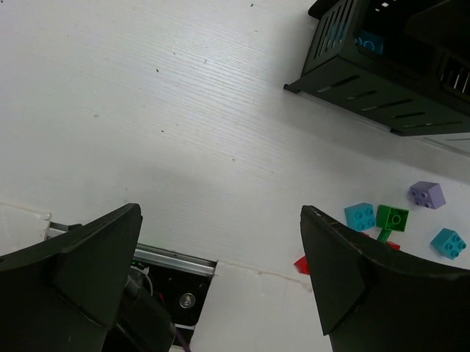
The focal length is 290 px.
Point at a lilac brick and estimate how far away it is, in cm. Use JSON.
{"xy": [428, 196], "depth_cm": 39.2}
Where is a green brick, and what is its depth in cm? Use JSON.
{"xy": [392, 219], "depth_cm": 39.5}
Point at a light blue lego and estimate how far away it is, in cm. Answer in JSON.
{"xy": [360, 214], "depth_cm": 38.5}
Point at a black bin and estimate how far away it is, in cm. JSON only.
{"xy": [405, 82], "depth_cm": 25.6}
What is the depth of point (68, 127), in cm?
32.9
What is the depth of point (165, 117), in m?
0.347
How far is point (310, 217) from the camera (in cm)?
13.2
